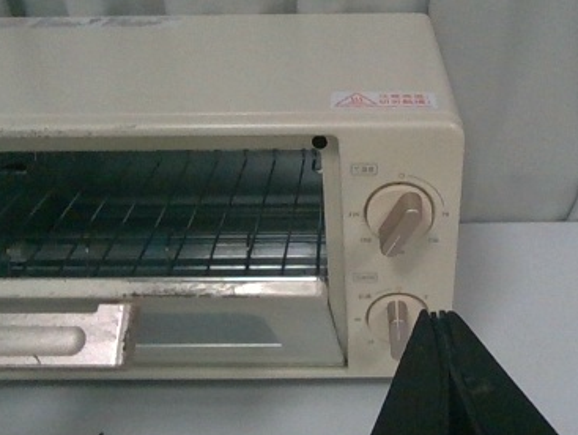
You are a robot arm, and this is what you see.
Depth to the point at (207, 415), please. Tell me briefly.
Around 41.7cm.
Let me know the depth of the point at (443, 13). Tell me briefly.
The point at (443, 13) sits about 45.4cm away.
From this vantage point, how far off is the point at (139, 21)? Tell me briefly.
The camera is 46.9cm from the point at (139, 21).
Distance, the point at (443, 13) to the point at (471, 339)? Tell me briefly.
About 41.4cm apart.
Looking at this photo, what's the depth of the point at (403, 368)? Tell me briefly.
I'd say 8.3cm.
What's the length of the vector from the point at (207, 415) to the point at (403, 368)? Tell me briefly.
About 35.7cm.
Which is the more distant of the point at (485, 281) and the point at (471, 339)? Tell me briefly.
The point at (485, 281) sits farther back.
